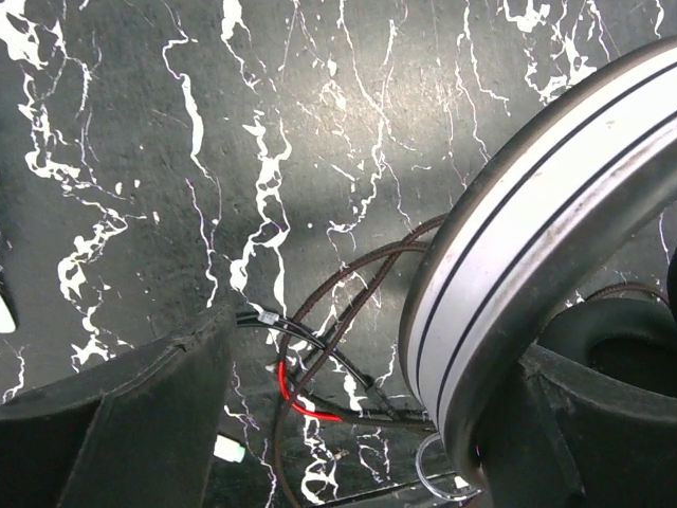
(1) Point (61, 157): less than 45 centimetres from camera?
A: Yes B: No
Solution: A
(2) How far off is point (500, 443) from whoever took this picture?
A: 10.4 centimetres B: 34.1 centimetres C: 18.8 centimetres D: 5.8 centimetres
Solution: A
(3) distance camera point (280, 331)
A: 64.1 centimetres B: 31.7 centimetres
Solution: B
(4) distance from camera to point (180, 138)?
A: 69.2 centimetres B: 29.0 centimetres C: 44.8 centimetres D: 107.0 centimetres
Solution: B
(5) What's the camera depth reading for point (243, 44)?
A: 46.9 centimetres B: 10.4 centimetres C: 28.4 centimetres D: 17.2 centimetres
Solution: C
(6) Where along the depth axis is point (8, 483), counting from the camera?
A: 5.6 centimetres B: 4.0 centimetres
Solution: A
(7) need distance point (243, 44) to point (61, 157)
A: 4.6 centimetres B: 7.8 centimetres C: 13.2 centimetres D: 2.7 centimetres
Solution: C
